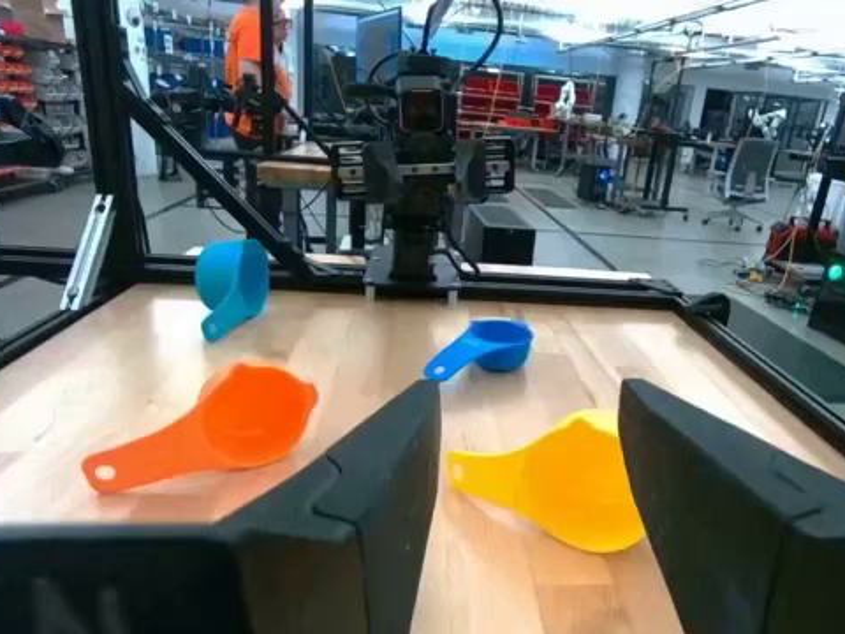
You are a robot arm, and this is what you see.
If the camera were rotated 180 degrees about its viewing axis, would the orange measuring cup appear to the right of the gripper? yes
If someone said the camera shows the orange measuring cup on the gripper's right, would you disagree or agree? disagree
